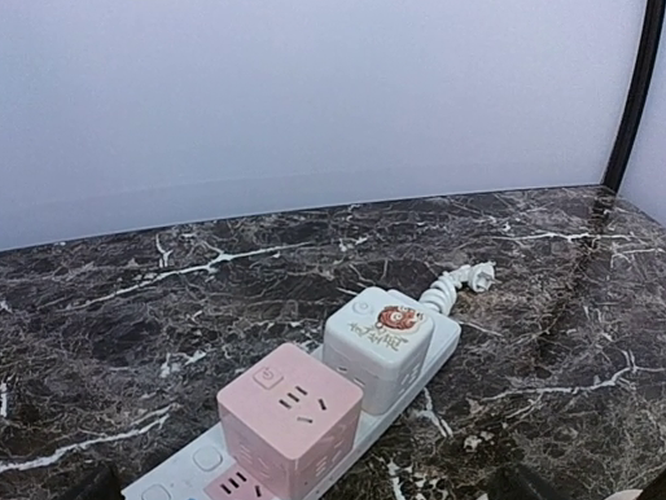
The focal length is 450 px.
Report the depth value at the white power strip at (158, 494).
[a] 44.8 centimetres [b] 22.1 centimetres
b
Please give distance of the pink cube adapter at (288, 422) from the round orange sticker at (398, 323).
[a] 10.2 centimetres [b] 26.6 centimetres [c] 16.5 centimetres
a
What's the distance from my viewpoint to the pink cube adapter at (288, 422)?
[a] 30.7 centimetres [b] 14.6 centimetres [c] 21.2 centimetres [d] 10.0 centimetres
c
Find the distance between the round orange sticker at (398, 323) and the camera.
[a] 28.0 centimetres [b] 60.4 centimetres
a
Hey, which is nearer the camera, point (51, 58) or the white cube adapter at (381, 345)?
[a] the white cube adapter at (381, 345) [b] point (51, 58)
a
